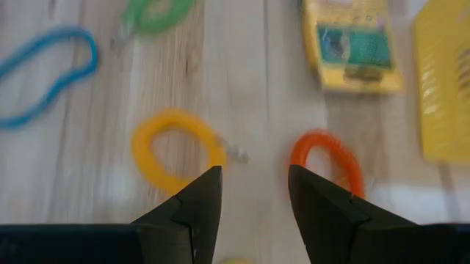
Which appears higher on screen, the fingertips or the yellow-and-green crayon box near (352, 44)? The yellow-and-green crayon box near (352, 44).
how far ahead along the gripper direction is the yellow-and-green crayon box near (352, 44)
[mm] Approximately 88 millimetres.
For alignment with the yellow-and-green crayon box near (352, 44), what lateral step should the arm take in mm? Right by 74 millimetres.
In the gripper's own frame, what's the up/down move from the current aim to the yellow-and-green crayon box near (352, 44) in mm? Up by 58 millimetres.
